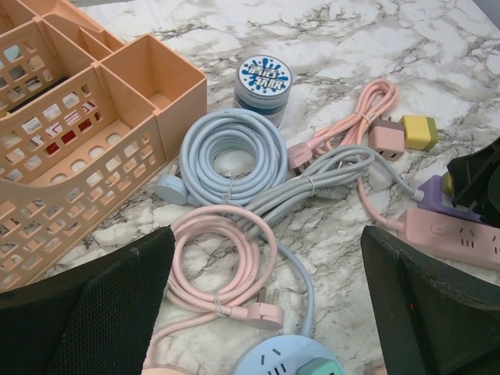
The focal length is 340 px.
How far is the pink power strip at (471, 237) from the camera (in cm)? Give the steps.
Physical size ≈ 4.8 cm
Edges: (465, 263), (475, 222)
Size in pixels = √((475 - 465)² + (263 - 222)²) = 42 px
Depth = focal length × physical size / size in pixels = 340 × 4.8 / 42 = 38.9 cm
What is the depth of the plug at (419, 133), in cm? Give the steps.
Physical size ≈ 4.6 cm
Edges: (419, 116), (419, 149)
Size in pixels = 149 - 116 = 33 px
Depth = focal length × physical size / size in pixels = 340 × 4.6 / 33 = 47.4 cm
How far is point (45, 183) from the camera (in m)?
0.345
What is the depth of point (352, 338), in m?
0.342
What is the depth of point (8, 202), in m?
0.242
